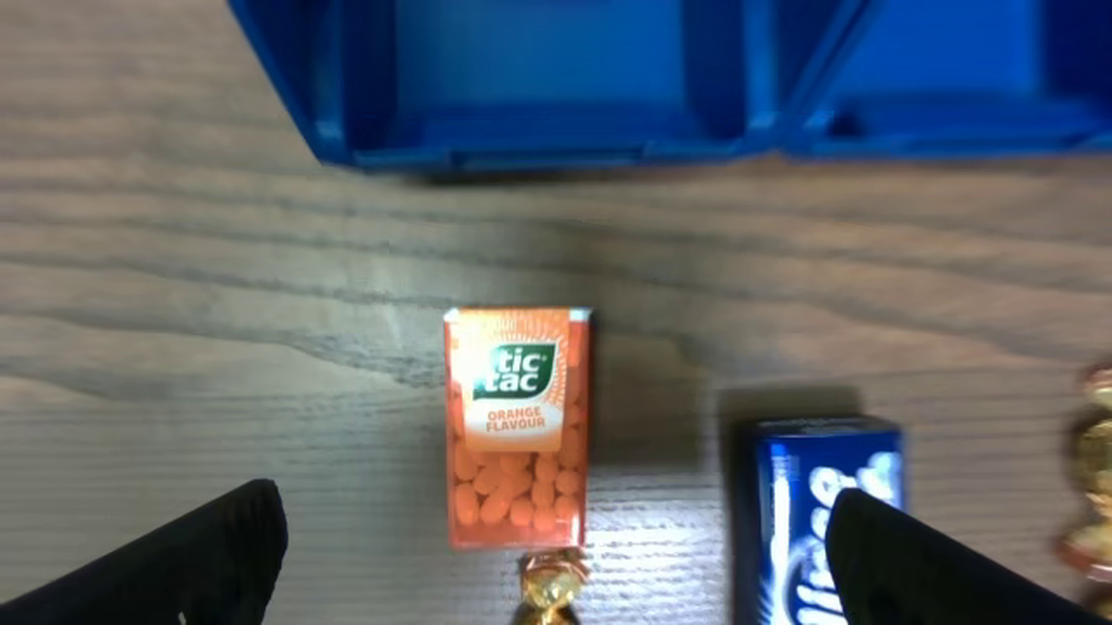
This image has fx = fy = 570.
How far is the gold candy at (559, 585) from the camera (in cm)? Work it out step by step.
Actual size ~ 1.8 cm
Edges: (520, 585), (582, 585)
Size in pixels = 582 - 520 = 62 px
Distance from the camera = focal length * actual size / size in pixels = 570 * 1.8 / 62 = 16.5 cm
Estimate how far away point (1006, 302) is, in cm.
16.4
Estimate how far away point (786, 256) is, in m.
0.163
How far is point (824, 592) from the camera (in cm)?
13.9
